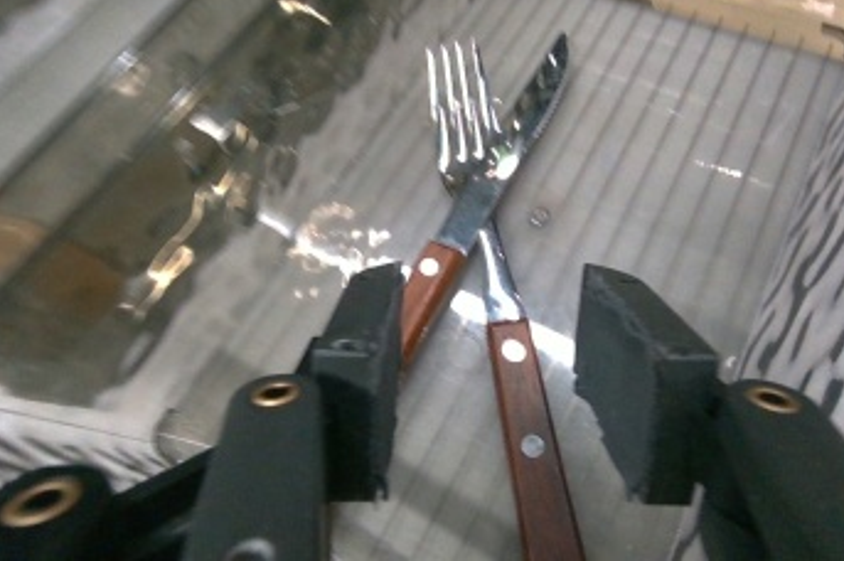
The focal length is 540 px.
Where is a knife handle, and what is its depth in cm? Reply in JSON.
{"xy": [547, 527], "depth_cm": 14.0}
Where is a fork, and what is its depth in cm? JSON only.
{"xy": [466, 119], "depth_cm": 20.6}
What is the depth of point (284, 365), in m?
0.17
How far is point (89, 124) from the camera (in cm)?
12.8
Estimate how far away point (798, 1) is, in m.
0.20
